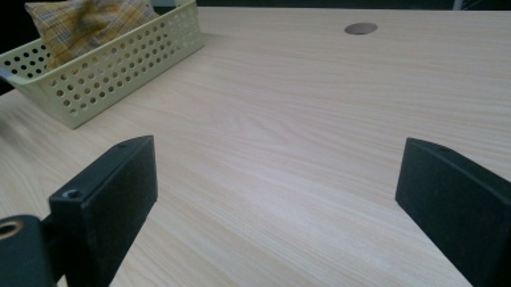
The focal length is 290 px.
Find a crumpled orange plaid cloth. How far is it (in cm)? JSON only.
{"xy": [86, 13], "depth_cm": 43.3}
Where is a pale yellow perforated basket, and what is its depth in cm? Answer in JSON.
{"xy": [92, 68], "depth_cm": 39.4}
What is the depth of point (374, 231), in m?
0.197
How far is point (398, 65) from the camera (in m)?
0.351
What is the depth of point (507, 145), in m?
0.227
